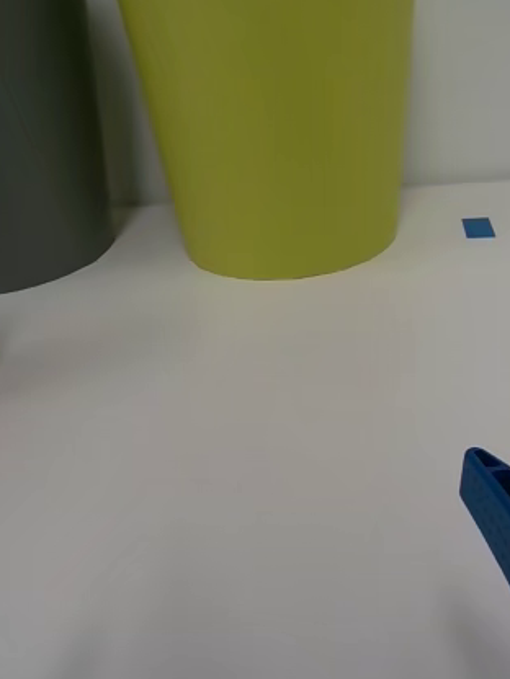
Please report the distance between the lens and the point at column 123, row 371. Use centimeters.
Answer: About 34.1 centimetres from the camera.
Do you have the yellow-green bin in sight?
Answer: Yes.
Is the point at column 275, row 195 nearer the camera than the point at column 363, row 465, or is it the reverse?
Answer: the point at column 363, row 465
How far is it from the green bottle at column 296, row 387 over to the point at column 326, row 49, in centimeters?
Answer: I don't see the green bottle anywhere in the frame.
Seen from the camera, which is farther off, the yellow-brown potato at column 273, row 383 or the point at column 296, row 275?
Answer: I can't find the yellow-brown potato in this picture.
